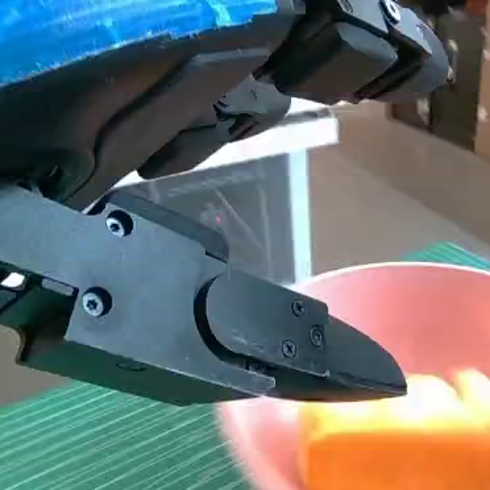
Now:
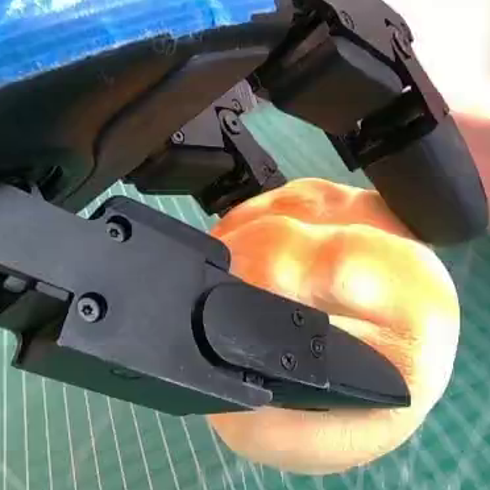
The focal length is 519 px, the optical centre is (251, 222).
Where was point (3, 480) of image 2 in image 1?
out of view
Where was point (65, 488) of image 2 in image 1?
out of view
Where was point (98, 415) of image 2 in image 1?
out of view
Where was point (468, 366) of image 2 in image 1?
out of view
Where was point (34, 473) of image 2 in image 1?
out of view
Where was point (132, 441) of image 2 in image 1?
out of view
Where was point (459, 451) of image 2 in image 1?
out of view
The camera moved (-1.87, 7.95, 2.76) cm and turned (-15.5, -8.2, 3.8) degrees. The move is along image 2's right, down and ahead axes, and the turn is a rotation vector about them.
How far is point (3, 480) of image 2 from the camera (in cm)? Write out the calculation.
Match in image 1: out of view, so can't triangulate
Depth ≈ 21.5 cm
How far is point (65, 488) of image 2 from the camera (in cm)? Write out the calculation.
Match in image 1: out of view, so can't triangulate
Depth ≈ 20.6 cm
